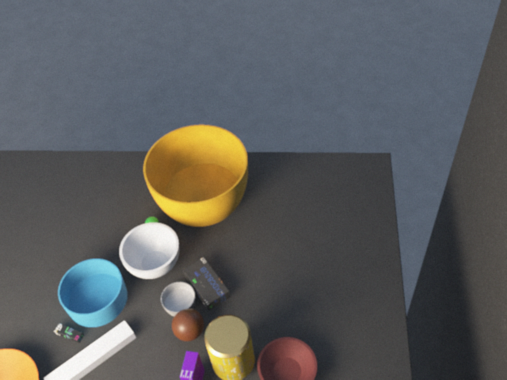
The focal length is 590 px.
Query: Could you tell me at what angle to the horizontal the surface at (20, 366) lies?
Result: 38 degrees
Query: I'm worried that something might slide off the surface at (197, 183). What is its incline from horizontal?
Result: 0 degrees
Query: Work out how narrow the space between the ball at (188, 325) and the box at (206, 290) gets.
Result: 1 in
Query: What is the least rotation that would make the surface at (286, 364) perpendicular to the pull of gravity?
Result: 0 degrees
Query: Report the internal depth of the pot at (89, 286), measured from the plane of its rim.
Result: 2 in
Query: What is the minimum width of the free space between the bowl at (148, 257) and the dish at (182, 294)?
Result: 1 in
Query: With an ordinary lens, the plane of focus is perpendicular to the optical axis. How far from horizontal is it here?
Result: 38 degrees
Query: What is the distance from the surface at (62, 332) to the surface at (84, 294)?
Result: 3 in
